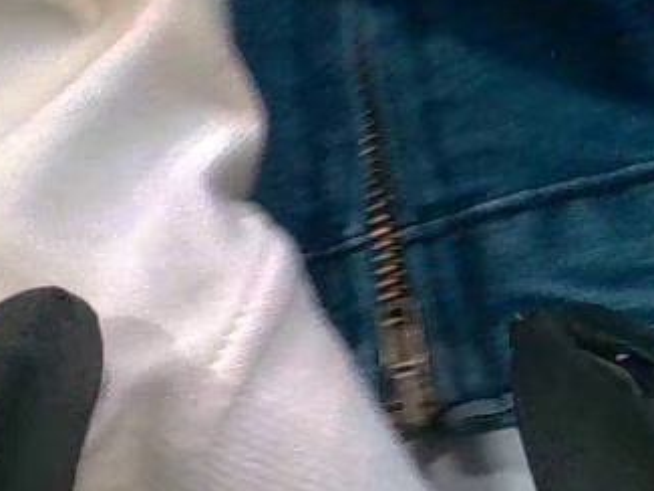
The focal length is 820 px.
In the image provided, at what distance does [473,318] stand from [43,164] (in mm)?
67

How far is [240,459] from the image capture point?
0.331ft

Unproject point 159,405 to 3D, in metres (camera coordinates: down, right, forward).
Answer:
(0.021, -0.022, 0.103)

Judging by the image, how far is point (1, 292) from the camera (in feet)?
0.370

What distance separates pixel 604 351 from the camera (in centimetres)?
8.4

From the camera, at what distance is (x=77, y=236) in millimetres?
109

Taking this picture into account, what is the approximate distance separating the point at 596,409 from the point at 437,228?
0.055m

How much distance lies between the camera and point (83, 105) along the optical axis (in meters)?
0.110

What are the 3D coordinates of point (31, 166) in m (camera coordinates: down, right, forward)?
(-0.011, -0.041, 0.109)

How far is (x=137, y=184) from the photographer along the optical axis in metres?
0.112

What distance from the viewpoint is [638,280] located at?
12.1 cm

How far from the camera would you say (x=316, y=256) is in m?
0.136

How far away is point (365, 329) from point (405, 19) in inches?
2.00

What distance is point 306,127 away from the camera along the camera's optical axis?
0.140 m

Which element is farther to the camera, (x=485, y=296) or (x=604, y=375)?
(x=485, y=296)

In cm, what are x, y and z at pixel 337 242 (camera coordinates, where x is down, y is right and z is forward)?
(0.0, 0.1, 13.6)

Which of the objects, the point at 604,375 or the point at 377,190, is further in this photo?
the point at 377,190

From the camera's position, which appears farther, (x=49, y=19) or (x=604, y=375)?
(x=49, y=19)

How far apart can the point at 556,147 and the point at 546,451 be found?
5.3cm

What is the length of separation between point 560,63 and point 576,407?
63 millimetres

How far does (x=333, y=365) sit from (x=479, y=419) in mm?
30
